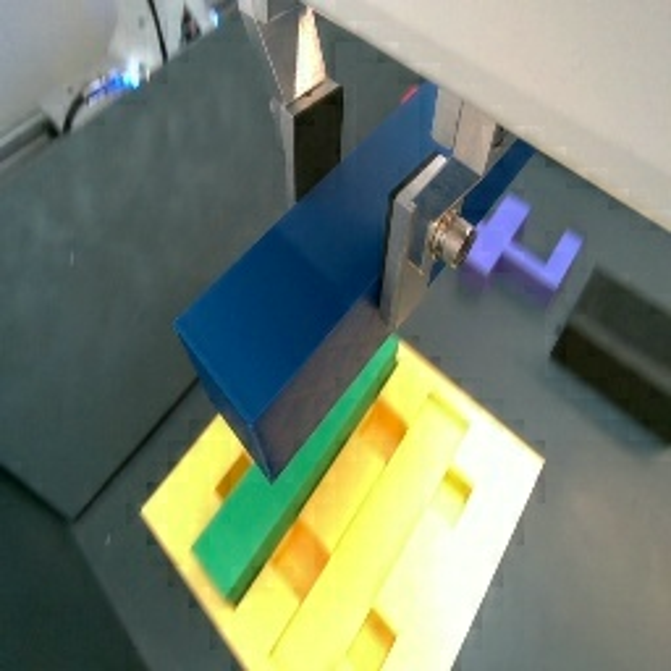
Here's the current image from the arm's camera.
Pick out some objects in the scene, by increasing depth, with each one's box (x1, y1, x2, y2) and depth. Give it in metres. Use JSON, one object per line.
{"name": "green block", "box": [194, 336, 398, 603], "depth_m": 0.291}
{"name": "black block", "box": [553, 270, 671, 440], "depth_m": 0.429}
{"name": "purple plastic part", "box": [464, 197, 582, 299], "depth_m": 0.460}

